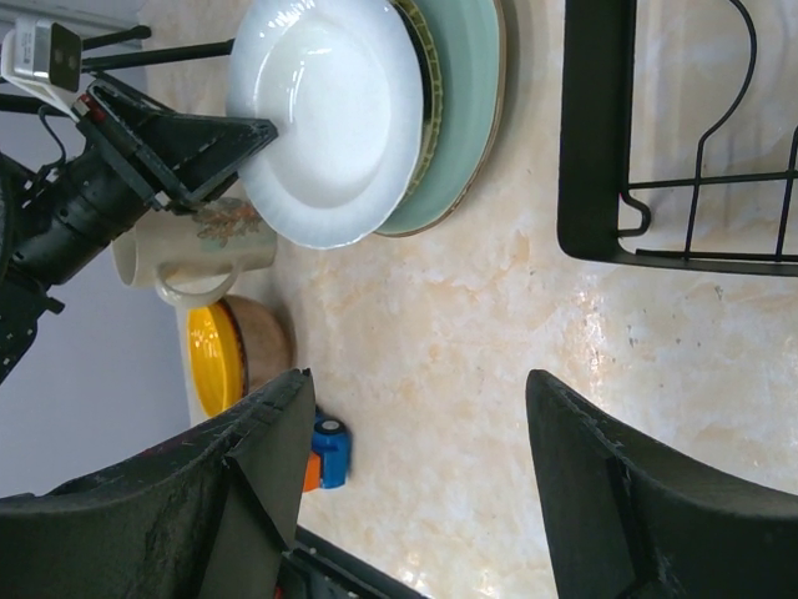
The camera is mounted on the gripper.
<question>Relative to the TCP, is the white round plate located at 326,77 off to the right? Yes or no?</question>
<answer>No.</answer>
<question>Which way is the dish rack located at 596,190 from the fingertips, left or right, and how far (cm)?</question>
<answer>7.9 centimeters to the right or so.</answer>
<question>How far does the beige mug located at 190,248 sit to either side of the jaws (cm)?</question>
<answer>Something like 22.0 centimeters to the left.</answer>
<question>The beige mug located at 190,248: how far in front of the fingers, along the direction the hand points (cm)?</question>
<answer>About 28.3 centimeters, forward only.</answer>
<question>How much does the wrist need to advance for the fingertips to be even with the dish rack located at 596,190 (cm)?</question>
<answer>About 11.3 centimeters along the axis.</answer>
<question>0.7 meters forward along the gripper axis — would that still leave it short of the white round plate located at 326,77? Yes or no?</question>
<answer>No.</answer>
